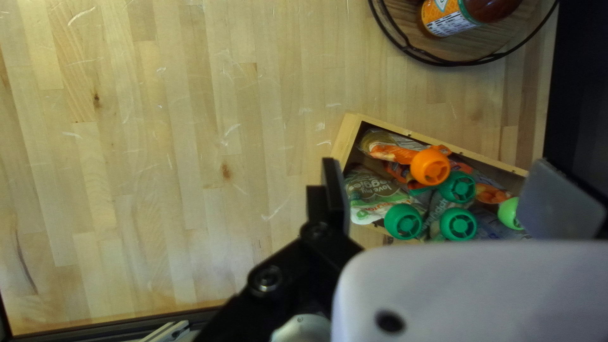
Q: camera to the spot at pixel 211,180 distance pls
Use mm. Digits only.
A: 436
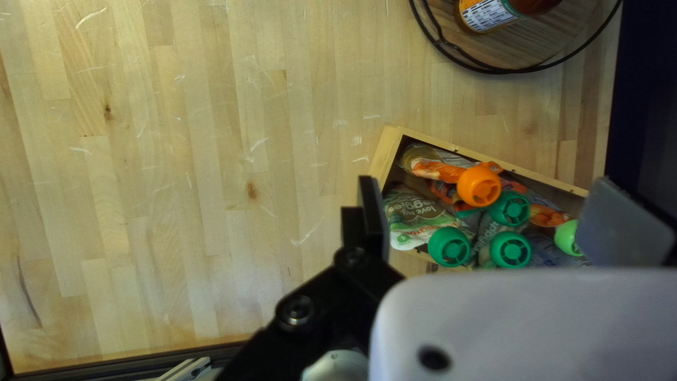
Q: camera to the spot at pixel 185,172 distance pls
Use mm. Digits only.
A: 422
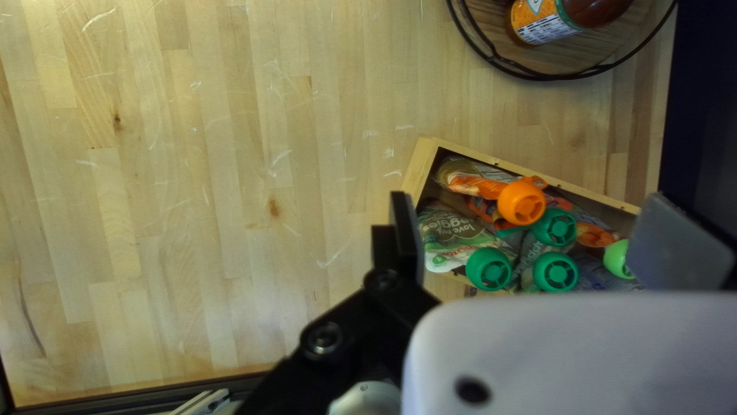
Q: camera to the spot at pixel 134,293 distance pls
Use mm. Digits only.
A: 436
